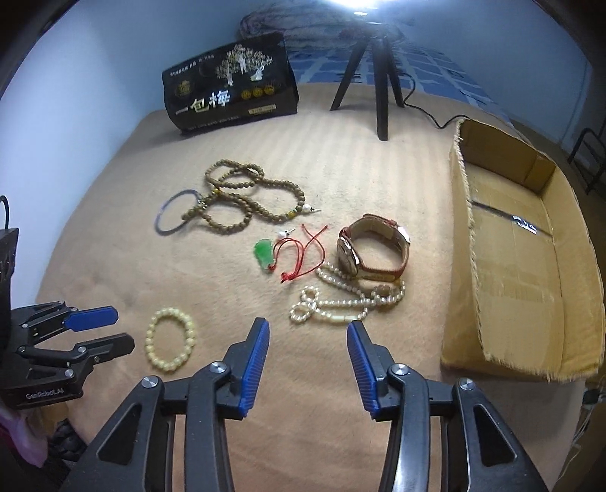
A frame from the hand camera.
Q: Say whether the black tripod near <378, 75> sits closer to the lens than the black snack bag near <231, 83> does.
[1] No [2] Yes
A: [2] Yes
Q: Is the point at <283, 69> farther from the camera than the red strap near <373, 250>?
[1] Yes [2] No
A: [1] Yes
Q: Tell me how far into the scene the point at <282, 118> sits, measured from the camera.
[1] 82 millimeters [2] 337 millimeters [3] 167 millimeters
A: [2] 337 millimeters
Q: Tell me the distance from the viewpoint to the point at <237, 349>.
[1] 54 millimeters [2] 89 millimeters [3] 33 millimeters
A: [2] 89 millimeters
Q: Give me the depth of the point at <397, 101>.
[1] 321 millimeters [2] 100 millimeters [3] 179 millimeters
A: [1] 321 millimeters
